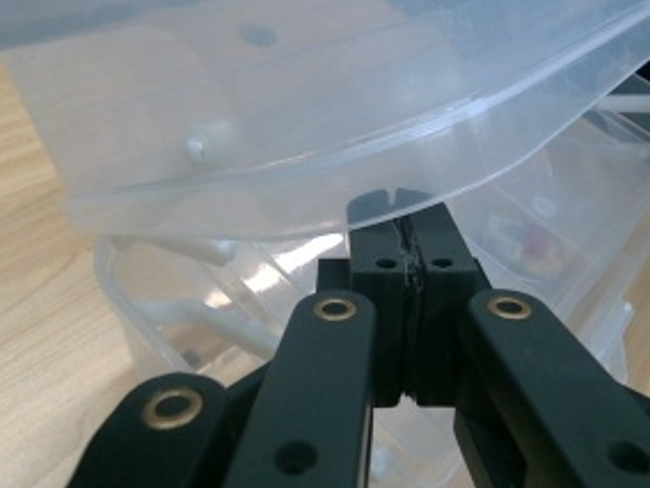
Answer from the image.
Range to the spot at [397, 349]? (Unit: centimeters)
8.7 cm
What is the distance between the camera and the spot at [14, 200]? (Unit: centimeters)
34.6 cm
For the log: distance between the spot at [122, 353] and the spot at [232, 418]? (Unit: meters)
0.253 m
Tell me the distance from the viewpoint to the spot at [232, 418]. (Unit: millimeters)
64 mm
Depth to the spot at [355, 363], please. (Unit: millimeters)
66 mm
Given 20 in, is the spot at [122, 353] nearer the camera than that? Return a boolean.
true
